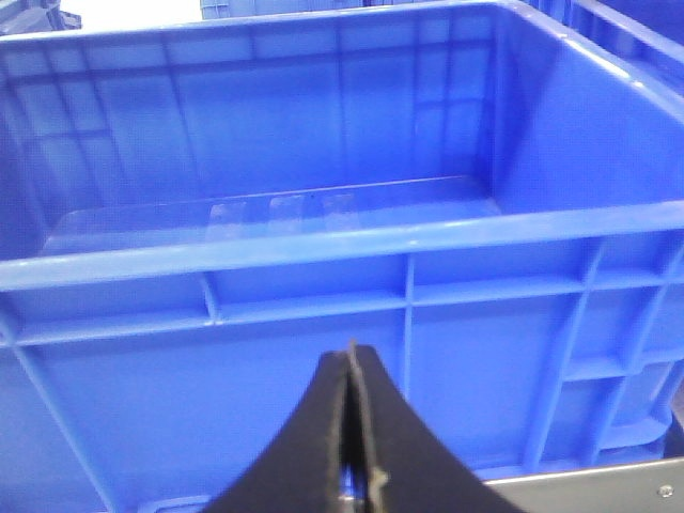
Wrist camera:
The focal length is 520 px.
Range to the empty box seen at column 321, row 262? 16.7 centimeters.
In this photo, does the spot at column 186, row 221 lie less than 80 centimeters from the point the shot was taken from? Yep.
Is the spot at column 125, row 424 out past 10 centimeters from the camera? Yep.
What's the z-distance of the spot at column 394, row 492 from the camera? 6.5 centimeters.
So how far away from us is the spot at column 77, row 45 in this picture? 38.8 centimeters.
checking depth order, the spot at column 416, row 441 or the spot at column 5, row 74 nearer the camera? The spot at column 416, row 441.
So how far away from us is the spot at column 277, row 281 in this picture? 17.0 centimeters.
